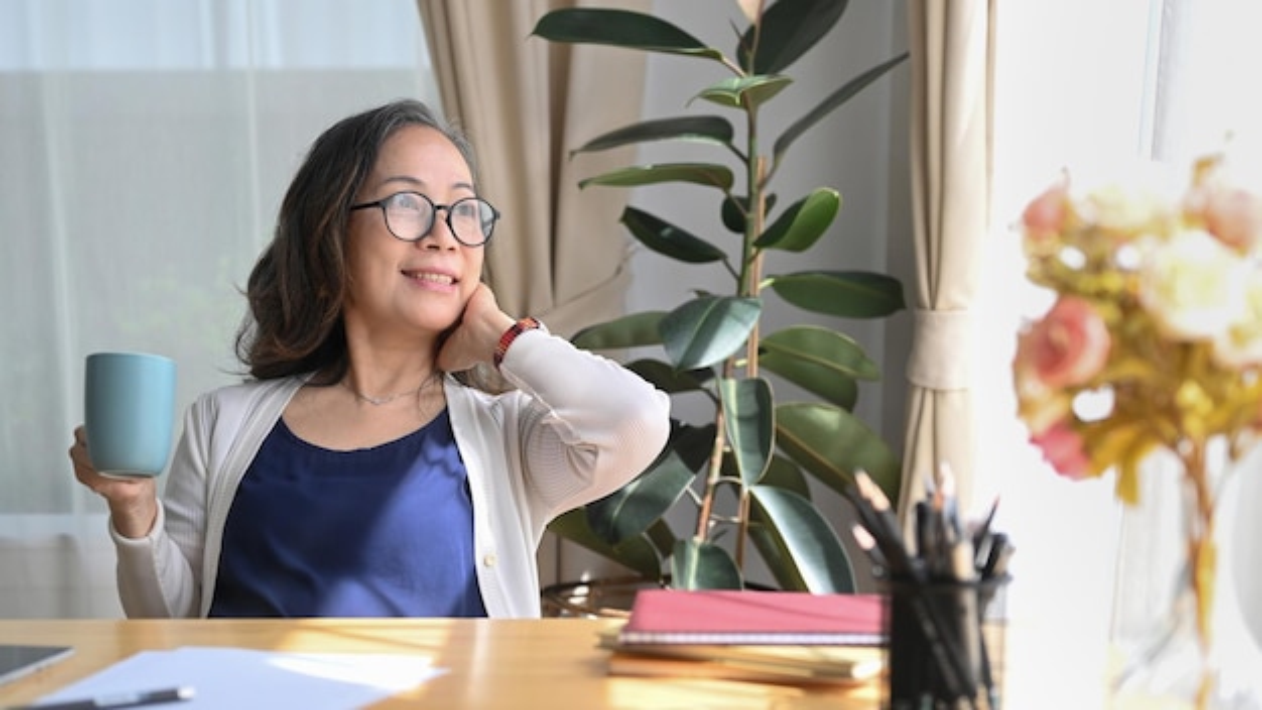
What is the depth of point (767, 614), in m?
1.19
